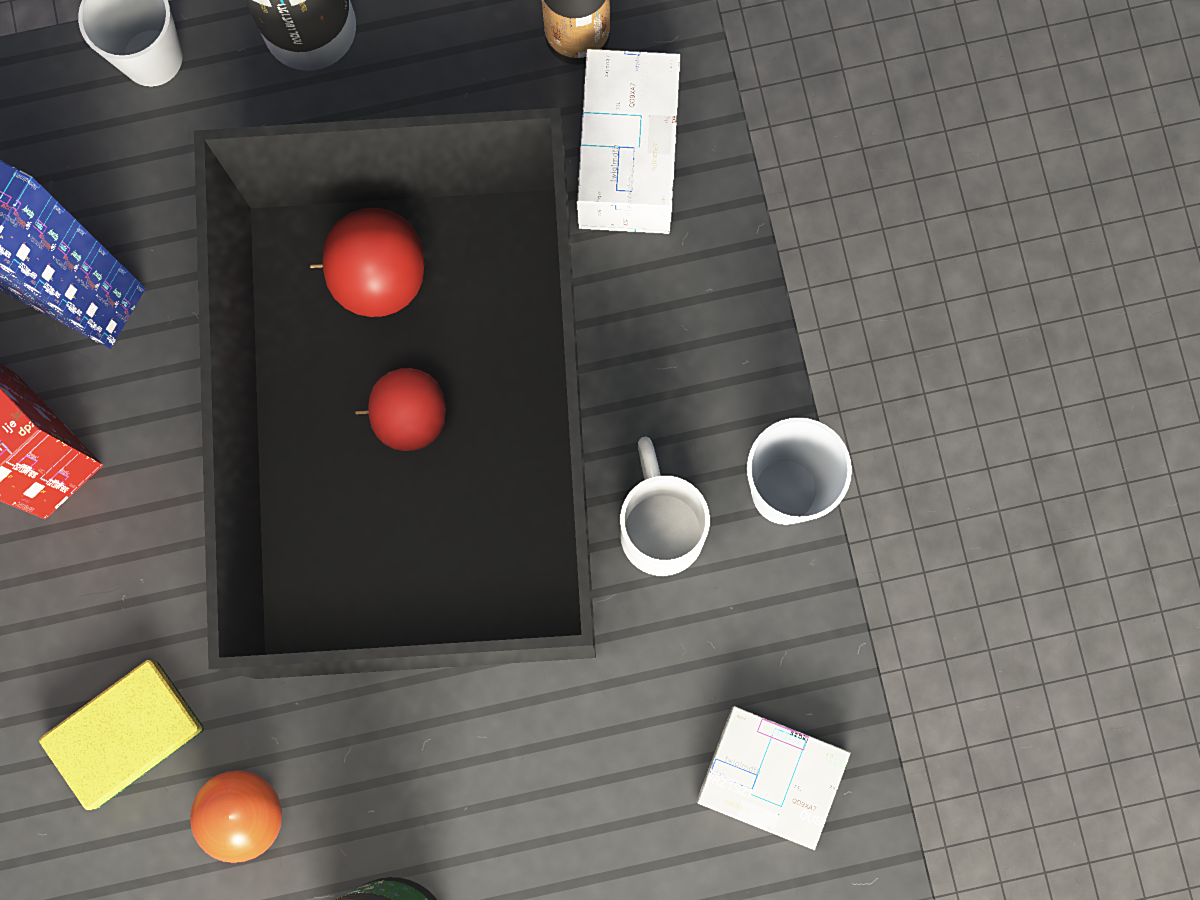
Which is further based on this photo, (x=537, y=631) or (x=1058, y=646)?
(x=1058, y=646)

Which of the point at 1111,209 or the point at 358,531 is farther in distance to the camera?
the point at 1111,209

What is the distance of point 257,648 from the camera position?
4.539 ft

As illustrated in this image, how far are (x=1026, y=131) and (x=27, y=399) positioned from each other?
138.8cm

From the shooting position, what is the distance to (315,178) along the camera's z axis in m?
1.406

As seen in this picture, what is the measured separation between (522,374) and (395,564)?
0.178m

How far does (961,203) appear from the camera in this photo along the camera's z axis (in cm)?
229.2

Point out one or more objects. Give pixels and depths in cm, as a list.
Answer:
- box (628, 141): 140.3 cm
- mug (662, 519): 142.5 cm

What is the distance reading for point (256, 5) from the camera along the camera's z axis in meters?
1.374

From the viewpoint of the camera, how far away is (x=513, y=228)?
4.807 ft

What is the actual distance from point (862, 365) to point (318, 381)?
979 mm

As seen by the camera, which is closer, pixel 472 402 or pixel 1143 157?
pixel 472 402

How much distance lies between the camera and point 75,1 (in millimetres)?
2347

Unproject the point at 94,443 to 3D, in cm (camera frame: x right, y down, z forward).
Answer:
(-39.6, -0.5, 144.4)

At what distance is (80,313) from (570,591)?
16.58 inches

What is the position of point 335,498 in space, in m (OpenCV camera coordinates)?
(-0.205, 0.038, 1.432)

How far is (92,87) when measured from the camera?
58.70 inches

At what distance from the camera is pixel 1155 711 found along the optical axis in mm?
2189
